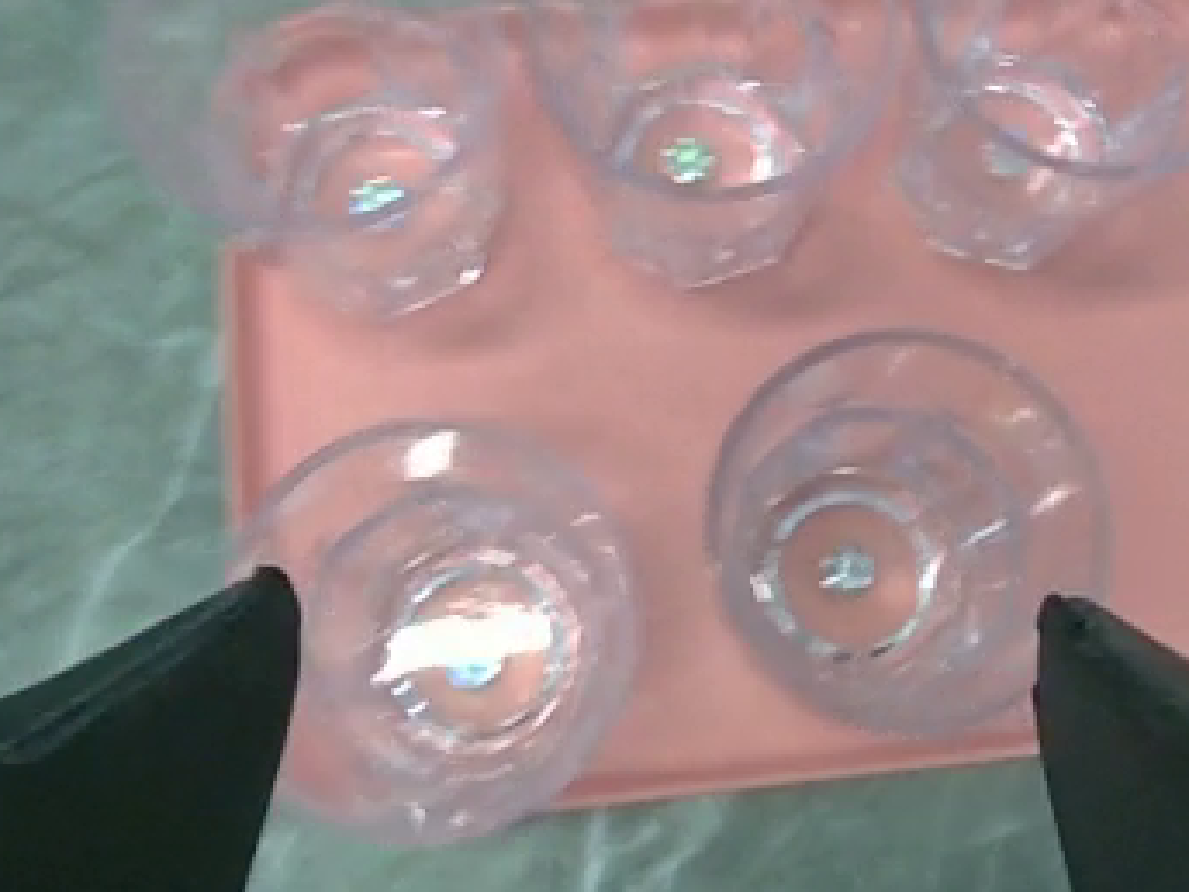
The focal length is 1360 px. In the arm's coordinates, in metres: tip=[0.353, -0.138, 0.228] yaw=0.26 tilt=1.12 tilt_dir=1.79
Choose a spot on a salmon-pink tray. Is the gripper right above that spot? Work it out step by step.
Salmon-pink tray: pixel (1187, 326)
Spot straight below the gripper: (637, 718)
Offset right in the image ≈ 0.153 m
Offset up in the image ≈ 0.111 m
Image right, in the arm's axes = (cos(yaw), sin(yaw)) = (cos(0.26), sin(0.26)) = (0.966, 0.257)
Image up, in the arm's axes = (-sin(yaw), cos(yaw)) = (-0.257, 0.966)
Move = offset right × image right + offset up × image up = 0.153 × (0.966, 0.257) + 0.111 × (-0.257, 0.966) = (0.119, 0.147) m
Target = tip + move = (0.353, -0.138) + (0.119, 0.147) = (0.472, 0.009) m
Distance to move = √(0.119² + 0.147²) = 0.189 m
Lined up (within 0.02 m)? 0.189 ≥ 0.02, so no
